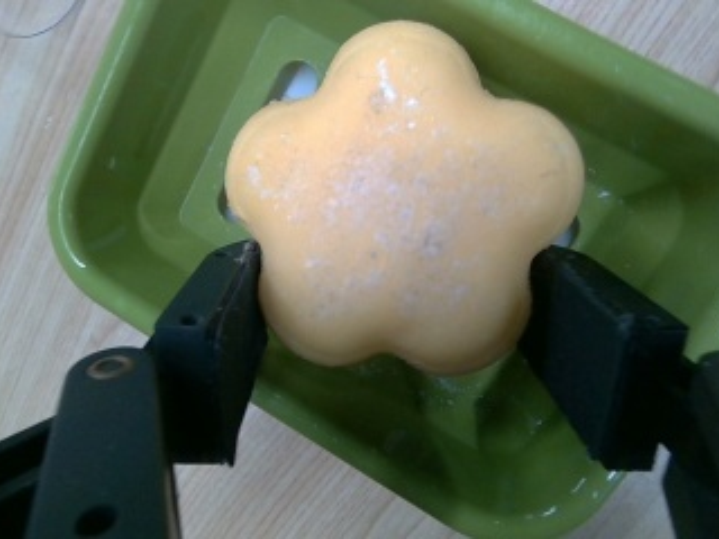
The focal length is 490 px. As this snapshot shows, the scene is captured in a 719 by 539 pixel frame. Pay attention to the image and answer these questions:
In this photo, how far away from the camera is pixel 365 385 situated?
0.109 metres

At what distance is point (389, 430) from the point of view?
0.353ft

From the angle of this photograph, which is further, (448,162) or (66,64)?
(66,64)

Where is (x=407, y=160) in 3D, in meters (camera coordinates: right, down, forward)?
(0.007, -0.016, 0.070)

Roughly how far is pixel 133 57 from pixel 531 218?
80mm

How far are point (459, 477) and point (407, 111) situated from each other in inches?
3.02

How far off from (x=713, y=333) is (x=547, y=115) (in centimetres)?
4.9

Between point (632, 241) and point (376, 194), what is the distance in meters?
0.068

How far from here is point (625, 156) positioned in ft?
0.340

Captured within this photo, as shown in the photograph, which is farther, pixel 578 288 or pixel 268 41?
pixel 268 41

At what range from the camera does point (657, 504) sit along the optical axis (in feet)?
0.407

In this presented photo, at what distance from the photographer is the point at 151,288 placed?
0.108 m

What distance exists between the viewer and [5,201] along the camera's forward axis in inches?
5.75

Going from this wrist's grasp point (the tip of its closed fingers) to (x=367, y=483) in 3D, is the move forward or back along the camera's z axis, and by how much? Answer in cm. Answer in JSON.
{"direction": "forward", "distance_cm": 2.5}

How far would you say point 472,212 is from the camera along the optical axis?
7.1cm

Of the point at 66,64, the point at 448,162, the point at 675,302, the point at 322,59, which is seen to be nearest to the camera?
the point at 448,162

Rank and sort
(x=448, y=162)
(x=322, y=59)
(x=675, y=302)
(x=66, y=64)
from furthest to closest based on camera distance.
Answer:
(x=66, y=64) > (x=322, y=59) > (x=675, y=302) > (x=448, y=162)

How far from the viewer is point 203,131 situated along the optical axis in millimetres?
116

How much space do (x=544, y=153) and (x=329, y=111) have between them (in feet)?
0.105

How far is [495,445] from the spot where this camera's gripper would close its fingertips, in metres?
0.046

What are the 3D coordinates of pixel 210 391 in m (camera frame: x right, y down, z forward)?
(-0.021, 0.017, 0.066)

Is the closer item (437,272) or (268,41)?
(437,272)

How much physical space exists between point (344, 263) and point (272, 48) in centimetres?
6.7

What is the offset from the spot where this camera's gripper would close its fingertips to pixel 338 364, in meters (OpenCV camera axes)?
(-0.010, 0.014, -0.031)

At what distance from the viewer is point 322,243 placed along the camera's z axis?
0.073 metres

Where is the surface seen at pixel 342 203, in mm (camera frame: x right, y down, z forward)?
(-3, -10, 72)

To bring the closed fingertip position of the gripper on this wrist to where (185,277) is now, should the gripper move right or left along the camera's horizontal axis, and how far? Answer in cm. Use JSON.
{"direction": "left", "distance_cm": 4.8}
